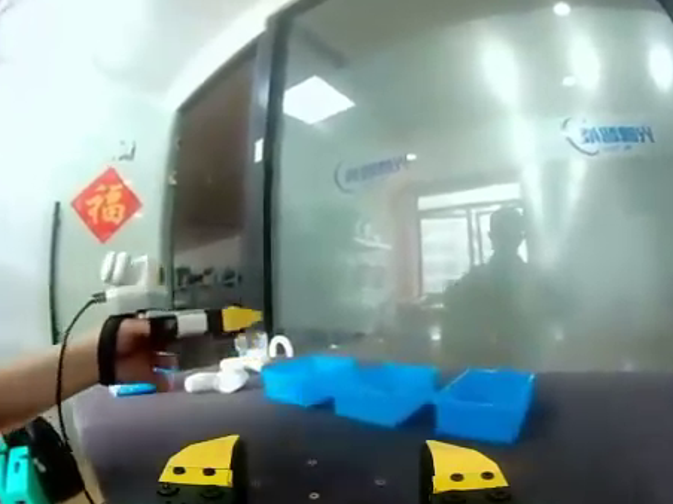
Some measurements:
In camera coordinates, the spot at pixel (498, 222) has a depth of 0.638 meters.
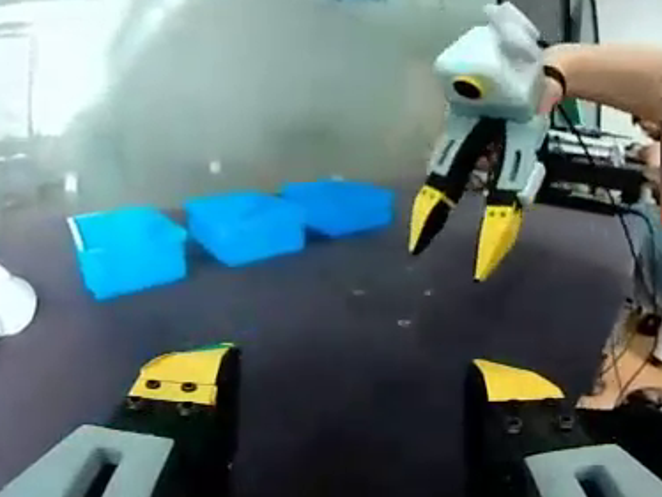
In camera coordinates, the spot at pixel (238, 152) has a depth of 0.756 meters.
